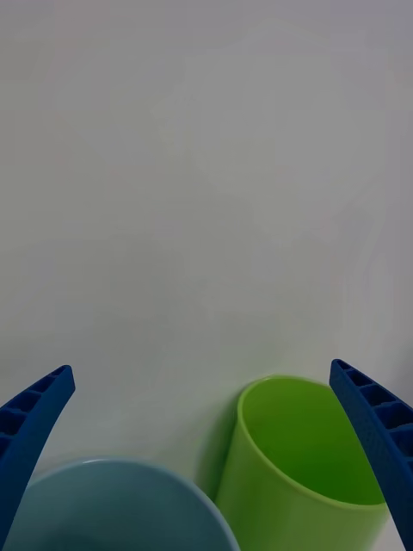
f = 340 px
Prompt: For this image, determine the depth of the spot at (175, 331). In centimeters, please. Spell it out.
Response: twenty-eight centimetres

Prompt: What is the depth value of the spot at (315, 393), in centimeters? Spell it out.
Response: forty-one centimetres

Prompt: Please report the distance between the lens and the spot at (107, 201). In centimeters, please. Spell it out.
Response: twenty-one centimetres

